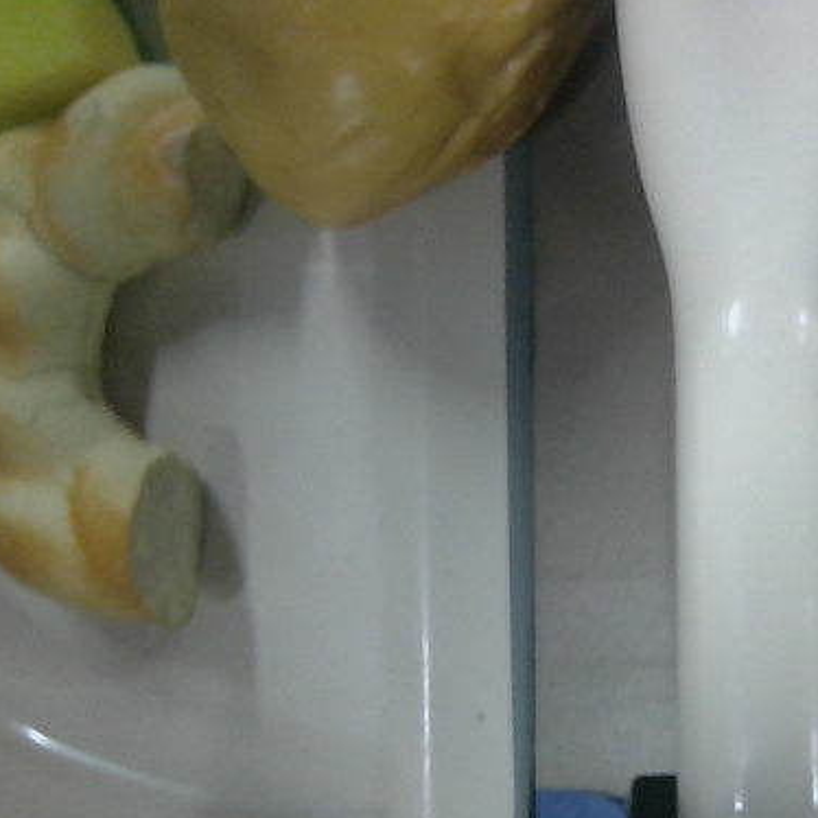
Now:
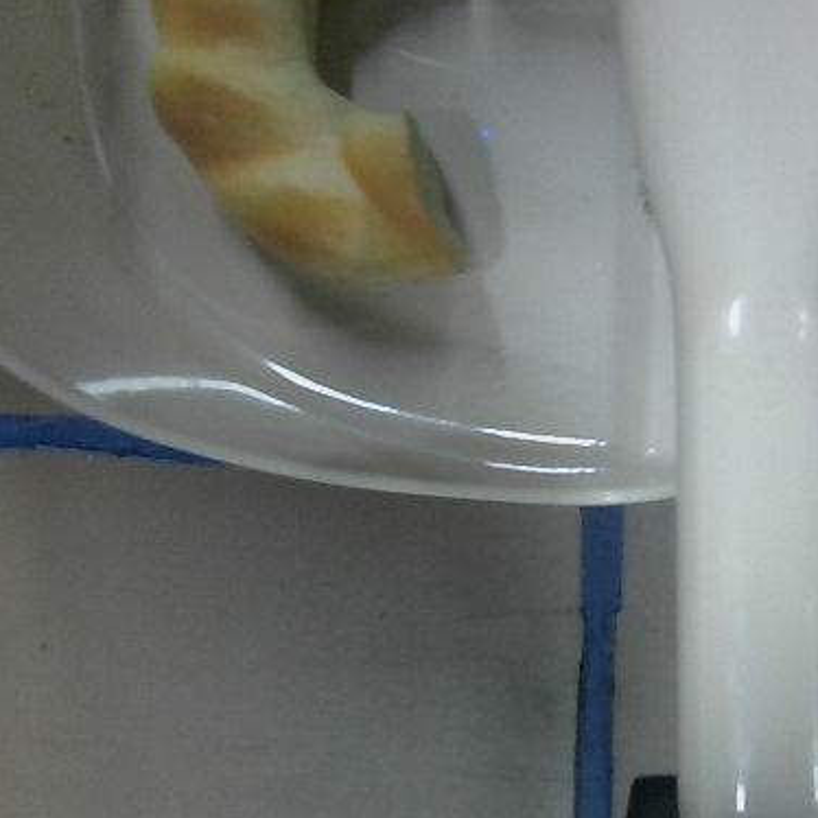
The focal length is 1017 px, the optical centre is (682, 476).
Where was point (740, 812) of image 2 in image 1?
moved
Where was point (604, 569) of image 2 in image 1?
out of view
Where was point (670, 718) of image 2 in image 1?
out of view
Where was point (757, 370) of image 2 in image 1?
moved
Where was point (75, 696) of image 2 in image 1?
out of view
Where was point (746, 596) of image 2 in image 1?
moved
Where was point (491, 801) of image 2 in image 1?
out of view
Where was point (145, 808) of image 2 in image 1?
out of view
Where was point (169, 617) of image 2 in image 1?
out of view
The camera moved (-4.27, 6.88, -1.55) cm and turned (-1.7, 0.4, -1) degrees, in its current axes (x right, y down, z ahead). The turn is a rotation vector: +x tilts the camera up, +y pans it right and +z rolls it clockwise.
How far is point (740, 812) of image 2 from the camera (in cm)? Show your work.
In image 1: it moved, so can't triangulate
Estimated depth: about 12.2 cm
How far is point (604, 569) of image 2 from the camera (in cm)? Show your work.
In image 1: out of view, so can't triangulate
Estimated depth: about 23.1 cm
